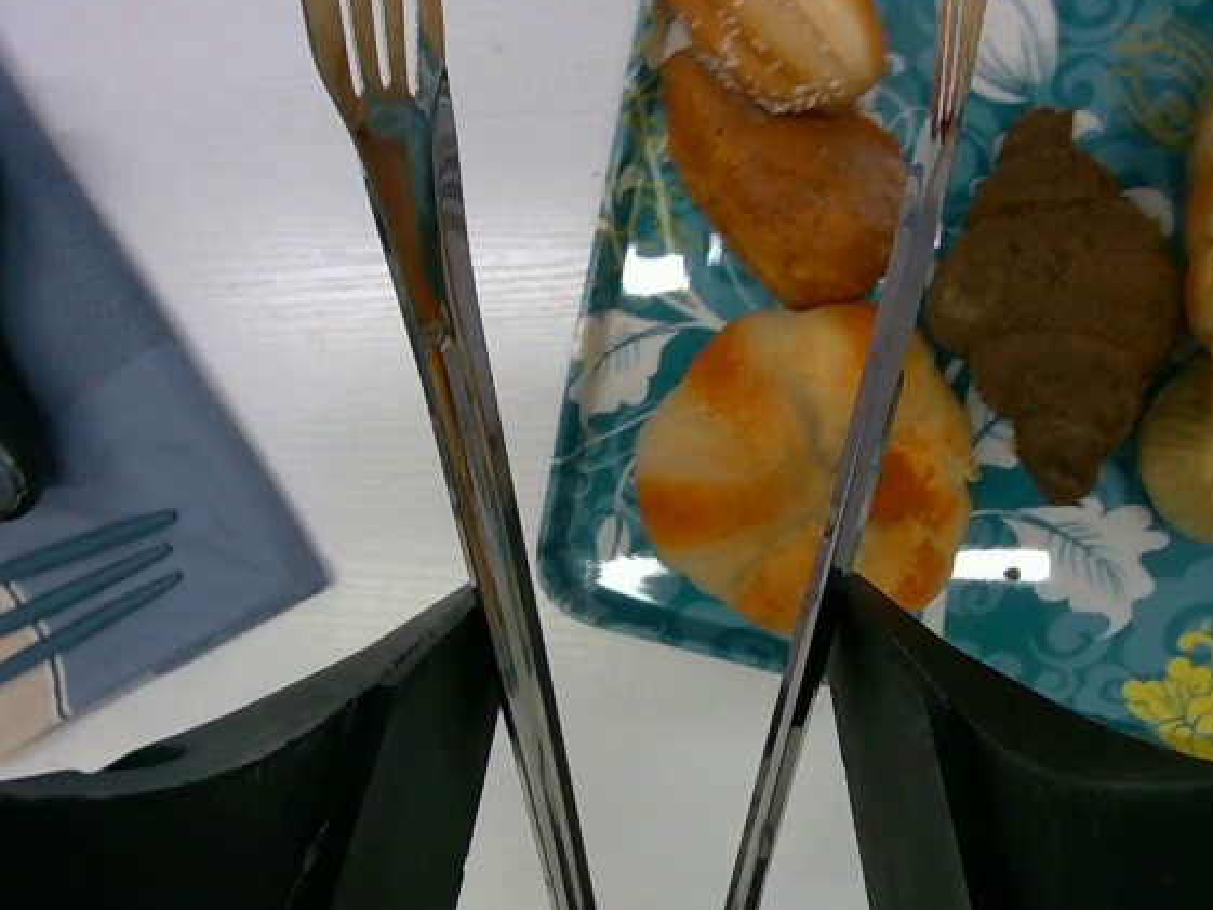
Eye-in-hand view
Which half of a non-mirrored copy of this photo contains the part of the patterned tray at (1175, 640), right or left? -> right
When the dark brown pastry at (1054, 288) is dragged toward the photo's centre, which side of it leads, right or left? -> left
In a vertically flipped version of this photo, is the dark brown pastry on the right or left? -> right
